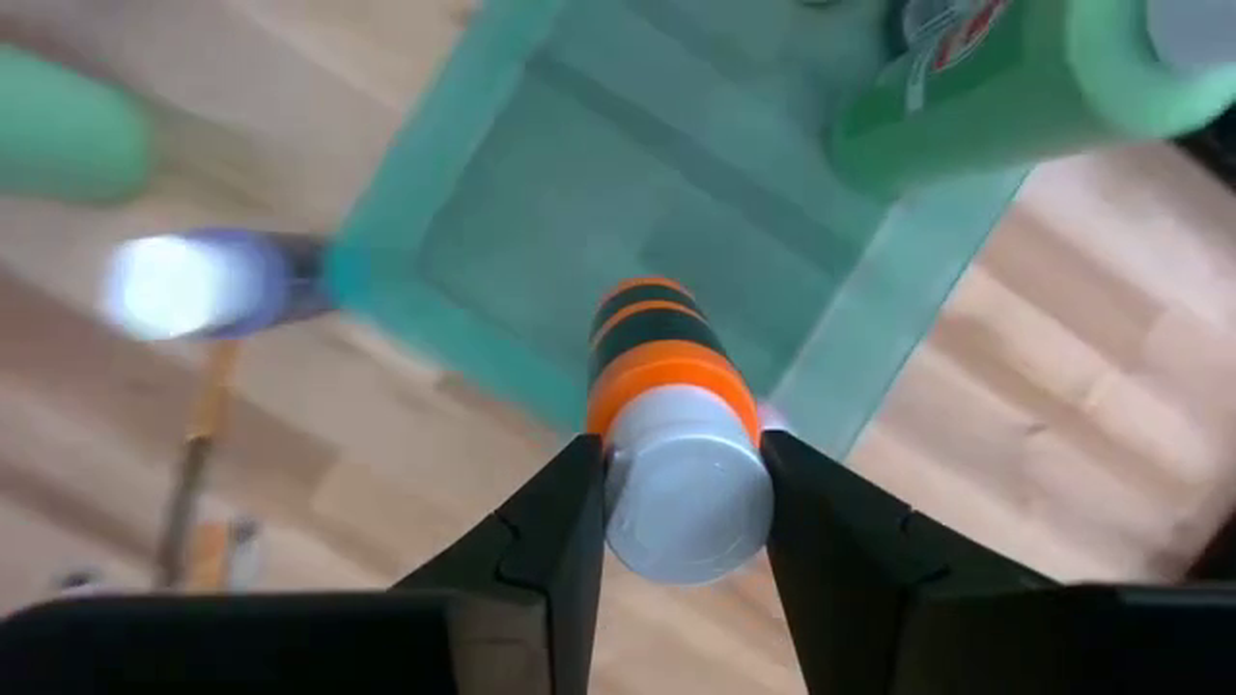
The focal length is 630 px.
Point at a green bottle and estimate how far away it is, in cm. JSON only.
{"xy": [74, 128], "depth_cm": 20.3}
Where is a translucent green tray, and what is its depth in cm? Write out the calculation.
Position in the image: (607, 155)
Endpoints: (452, 57), (918, 339)
Size in pixels = √((918 − 452)² + (339 − 57)²) = 545 px
Physical size ≈ 23.5 cm
Depth = focal length × physical size ÷ size in pixels = 630 × 23.5 ÷ 545 = 27.2 cm
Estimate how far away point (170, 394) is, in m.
0.255
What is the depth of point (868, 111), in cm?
23.9
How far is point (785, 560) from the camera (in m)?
0.088
